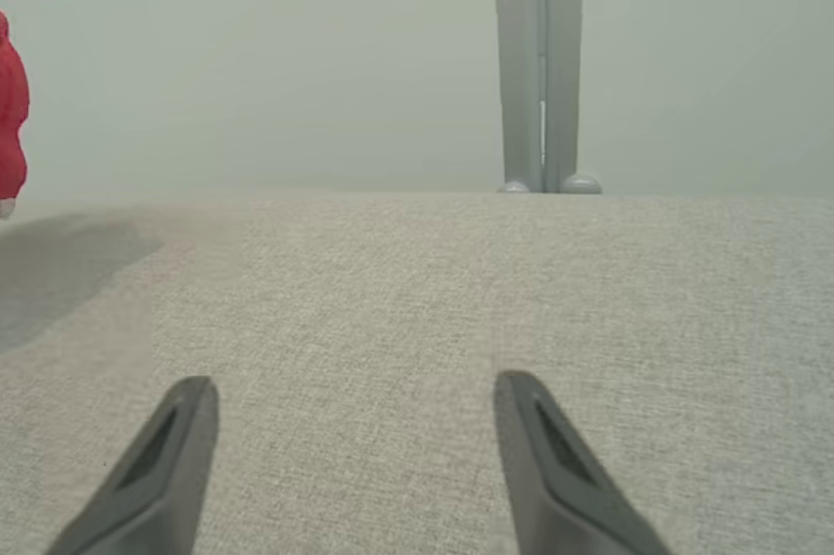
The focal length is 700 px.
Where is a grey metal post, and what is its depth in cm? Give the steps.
Pixel: (540, 4)
Edge pixels: (497, 15), (583, 11)
Apparent size = √((583 − 497)² + (15 − 11)²) = 86 px
True size ≈ 7.5 cm
Distance from the camera = focal length × true size / apparent size = 700 × 7.5 / 86 = 61.0 cm
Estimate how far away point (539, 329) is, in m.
0.269
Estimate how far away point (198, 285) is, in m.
0.351
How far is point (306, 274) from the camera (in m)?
0.339
